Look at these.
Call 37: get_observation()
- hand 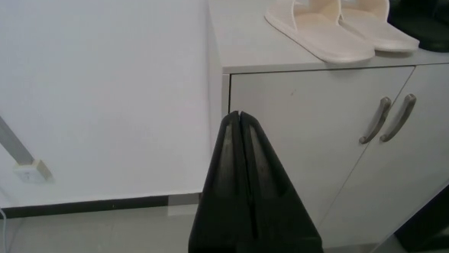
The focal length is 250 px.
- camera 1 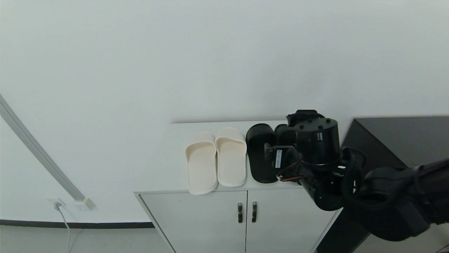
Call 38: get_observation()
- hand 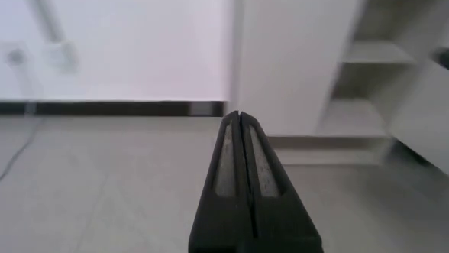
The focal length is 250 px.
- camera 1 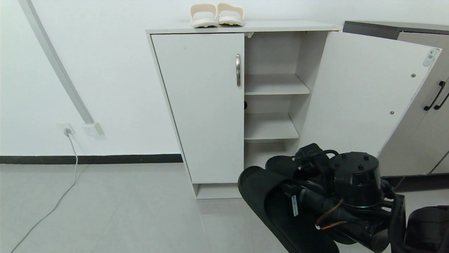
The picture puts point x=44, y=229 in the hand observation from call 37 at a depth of 93.4 centimeters.
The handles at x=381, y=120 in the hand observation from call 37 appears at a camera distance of 40.3 centimeters.
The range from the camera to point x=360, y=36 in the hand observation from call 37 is 35.3 centimeters.
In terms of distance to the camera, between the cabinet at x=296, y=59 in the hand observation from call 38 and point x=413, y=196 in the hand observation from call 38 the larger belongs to point x=413, y=196 in the hand observation from call 38.
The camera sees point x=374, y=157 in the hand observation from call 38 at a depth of 89.5 centimeters.
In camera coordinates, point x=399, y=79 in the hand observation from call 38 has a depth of 75.5 centimeters.
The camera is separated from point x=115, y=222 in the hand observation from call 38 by 70.2 centimeters.
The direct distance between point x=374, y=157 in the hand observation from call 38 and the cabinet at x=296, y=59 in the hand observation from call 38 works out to 52.1 centimeters.
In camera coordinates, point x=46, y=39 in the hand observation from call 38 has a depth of 83.7 centimeters.
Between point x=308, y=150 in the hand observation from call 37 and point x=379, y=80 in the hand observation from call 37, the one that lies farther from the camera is point x=308, y=150 in the hand observation from call 37.
